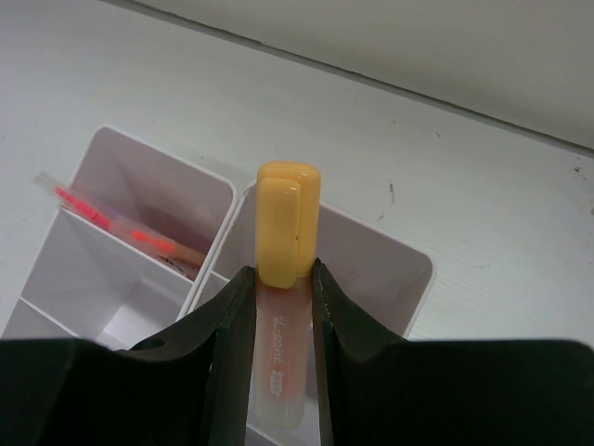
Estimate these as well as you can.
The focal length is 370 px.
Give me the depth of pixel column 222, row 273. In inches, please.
7.4 in
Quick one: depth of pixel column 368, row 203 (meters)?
0.330 m
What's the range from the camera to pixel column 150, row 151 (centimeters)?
19.6 cm
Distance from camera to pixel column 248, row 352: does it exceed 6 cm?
Yes
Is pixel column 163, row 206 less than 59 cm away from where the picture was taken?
Yes
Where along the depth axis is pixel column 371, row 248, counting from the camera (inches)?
7.0 in
